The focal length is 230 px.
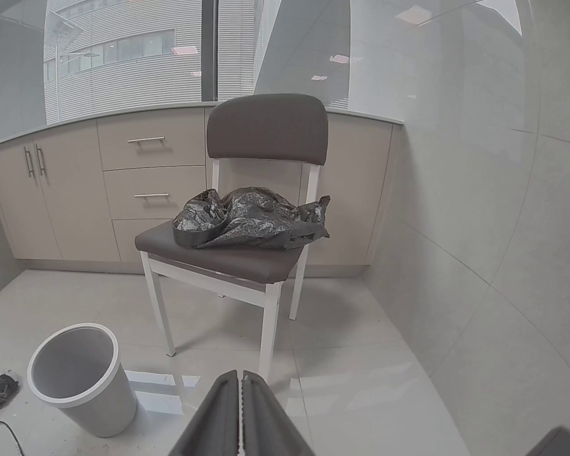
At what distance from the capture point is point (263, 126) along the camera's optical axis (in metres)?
0.671

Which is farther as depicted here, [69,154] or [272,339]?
[69,154]

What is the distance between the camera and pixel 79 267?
0.936 metres

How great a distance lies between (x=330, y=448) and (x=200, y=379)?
0.427 meters

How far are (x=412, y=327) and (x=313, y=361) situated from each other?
1.356 feet

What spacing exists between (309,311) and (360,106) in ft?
3.602

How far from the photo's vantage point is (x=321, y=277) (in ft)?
3.946

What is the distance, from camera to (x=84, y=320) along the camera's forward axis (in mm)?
674

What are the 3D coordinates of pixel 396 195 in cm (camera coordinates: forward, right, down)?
(96.6, 47.5, -14.3)

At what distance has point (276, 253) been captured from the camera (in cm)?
44.5

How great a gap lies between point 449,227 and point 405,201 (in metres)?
0.246

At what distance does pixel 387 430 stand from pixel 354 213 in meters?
0.815

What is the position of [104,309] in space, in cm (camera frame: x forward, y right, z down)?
(75.8, -76.6, 34.0)

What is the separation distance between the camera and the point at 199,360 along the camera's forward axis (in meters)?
0.645

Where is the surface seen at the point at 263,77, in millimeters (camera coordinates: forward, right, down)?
(1223, -91, -866)

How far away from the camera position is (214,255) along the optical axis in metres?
0.419

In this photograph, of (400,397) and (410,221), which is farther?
(410,221)

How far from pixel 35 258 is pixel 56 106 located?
1022 mm

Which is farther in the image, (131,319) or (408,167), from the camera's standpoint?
(408,167)

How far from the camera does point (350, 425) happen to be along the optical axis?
515 millimetres

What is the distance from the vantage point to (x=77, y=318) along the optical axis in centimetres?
66.7

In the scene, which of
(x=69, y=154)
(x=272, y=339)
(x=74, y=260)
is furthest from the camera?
(x=74, y=260)

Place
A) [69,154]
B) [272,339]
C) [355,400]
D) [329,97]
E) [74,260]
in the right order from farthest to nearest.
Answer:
[329,97], [74,260], [69,154], [355,400], [272,339]
